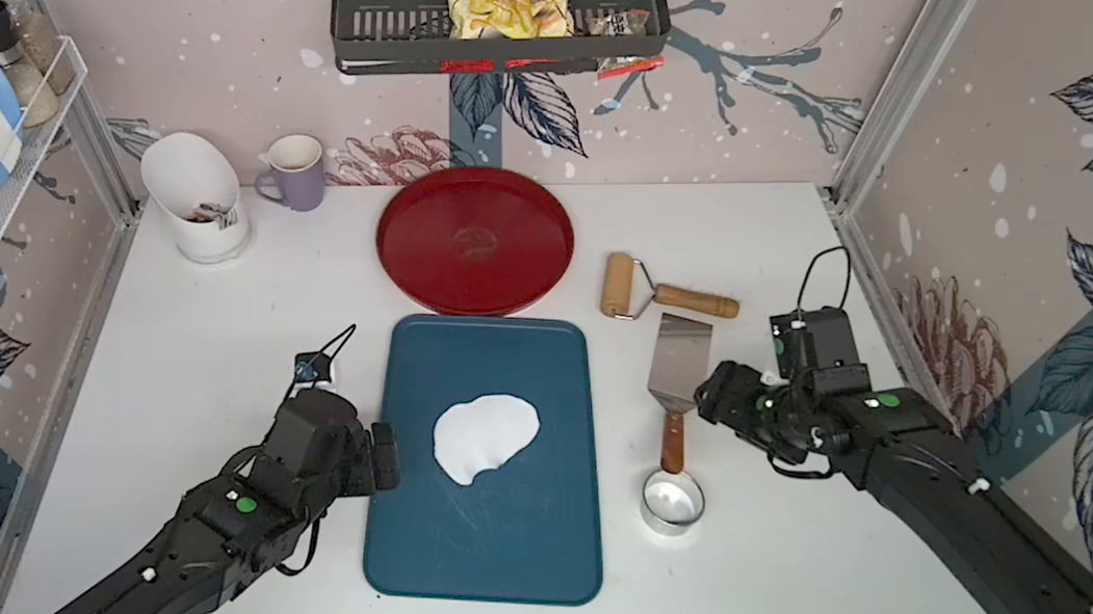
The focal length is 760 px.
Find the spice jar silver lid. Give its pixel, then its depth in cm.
(38, 42), 86.9 cm
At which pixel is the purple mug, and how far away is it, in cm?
(294, 176), 116.4 cm
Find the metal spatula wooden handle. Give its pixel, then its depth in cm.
(671, 453), 85.7 cm
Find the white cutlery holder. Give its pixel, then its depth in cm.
(193, 177), 109.9 cm
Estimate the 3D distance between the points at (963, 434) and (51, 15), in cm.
134.3
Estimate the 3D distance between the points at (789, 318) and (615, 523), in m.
0.367
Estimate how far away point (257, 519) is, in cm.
59.4
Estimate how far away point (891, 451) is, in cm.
55.7
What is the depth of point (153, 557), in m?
0.539
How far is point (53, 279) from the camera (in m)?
1.153
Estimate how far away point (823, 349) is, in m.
0.653
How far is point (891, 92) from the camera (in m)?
1.112
